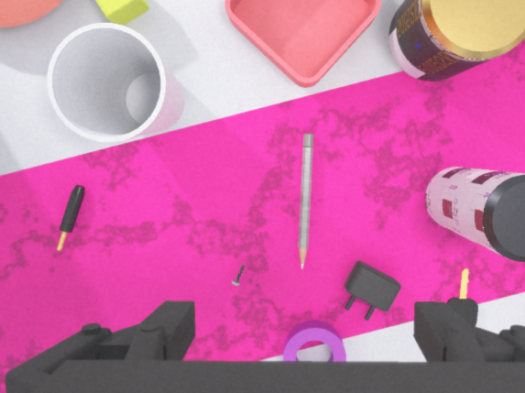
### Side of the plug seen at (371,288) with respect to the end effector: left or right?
Right.

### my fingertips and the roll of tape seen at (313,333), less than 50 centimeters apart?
Yes.

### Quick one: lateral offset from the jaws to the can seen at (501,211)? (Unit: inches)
5 inches to the right.

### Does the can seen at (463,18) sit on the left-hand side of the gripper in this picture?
No.

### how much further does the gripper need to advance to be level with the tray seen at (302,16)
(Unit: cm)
27 centimeters.

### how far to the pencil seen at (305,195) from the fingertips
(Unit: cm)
26 centimeters.

